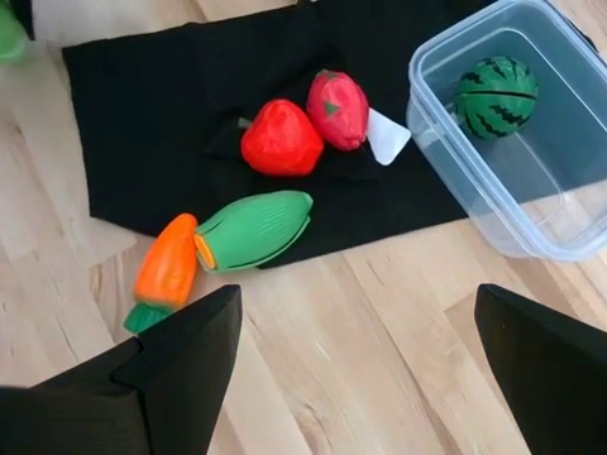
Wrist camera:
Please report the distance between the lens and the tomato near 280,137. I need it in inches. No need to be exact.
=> 12 in
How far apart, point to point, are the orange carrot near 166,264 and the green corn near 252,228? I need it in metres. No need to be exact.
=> 0.07 m
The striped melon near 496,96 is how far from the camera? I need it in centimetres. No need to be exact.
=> 29 cm
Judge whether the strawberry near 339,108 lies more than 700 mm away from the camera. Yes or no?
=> No
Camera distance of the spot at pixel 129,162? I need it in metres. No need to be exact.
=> 0.34 m
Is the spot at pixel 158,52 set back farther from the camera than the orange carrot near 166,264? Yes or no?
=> Yes
